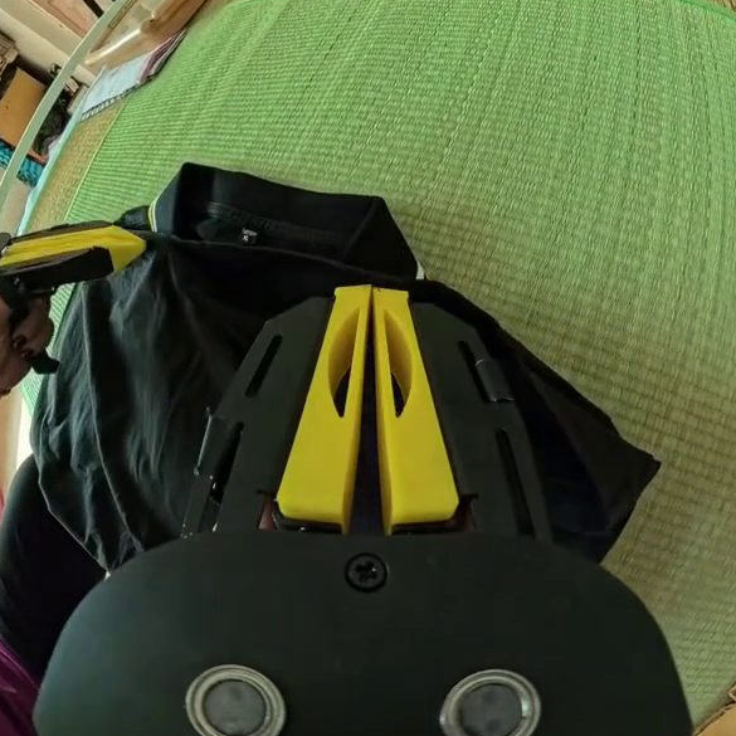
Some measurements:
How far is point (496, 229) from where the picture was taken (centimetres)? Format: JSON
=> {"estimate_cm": 17.8}
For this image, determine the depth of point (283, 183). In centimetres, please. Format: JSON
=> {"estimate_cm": 23.5}
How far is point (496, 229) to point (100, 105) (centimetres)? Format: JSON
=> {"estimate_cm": 73.7}
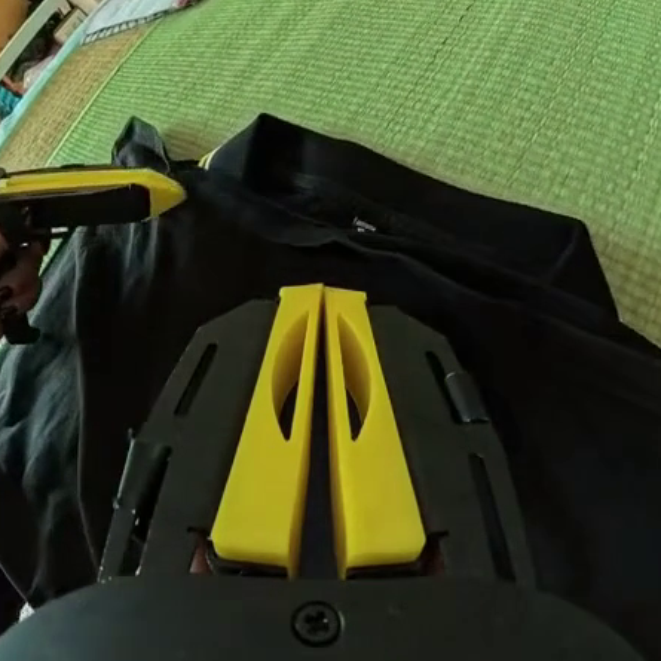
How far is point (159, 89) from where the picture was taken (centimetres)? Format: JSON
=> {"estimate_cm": 35.9}
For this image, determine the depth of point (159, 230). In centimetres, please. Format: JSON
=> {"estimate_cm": 26.2}
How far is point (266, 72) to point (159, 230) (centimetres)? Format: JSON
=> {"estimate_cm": 16.4}
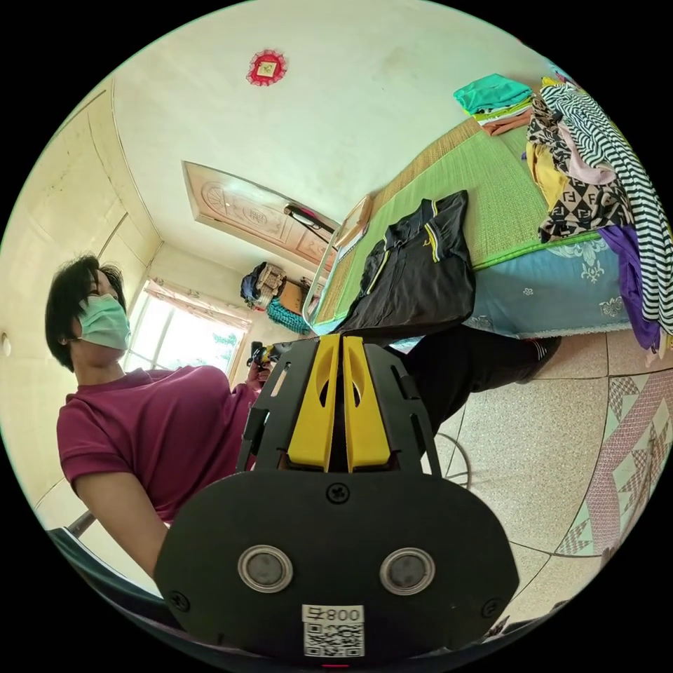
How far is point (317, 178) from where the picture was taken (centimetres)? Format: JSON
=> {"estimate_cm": 105.1}
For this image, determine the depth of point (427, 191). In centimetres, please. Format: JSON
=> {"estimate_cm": 57.1}
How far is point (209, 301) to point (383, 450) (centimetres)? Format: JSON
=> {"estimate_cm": 322.5}
